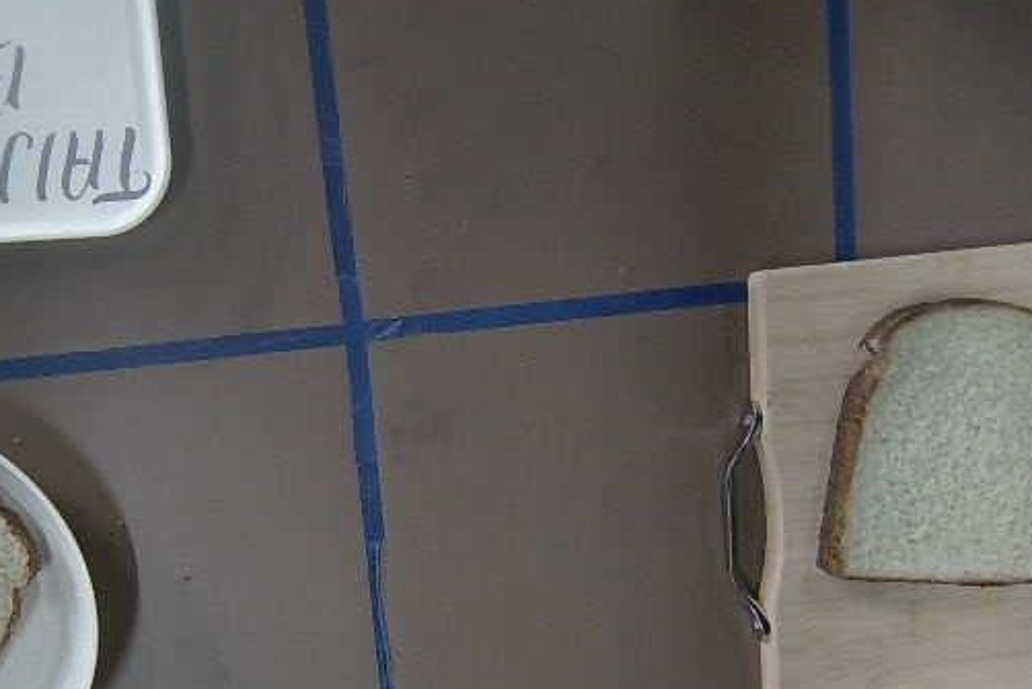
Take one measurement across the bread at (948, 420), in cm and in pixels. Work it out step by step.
Physical size: about 13.2 cm
Endpoints: (929, 581), (963, 301)
Size in the image = sqrt((963 - 929)^2 + (581 - 301)^2) = 282 px
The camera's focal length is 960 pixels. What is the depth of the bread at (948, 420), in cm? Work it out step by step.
Depth = focal length * physical size / size in the image = 960 * 13.2 / 282 = 44.9 cm
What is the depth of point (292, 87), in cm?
43.2
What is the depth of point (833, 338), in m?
0.450
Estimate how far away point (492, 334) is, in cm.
45.5
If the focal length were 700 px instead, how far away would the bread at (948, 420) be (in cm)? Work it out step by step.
Depth = focal length * physical size / size in the image = 700 * 13.2 / 282 = 32.8 cm
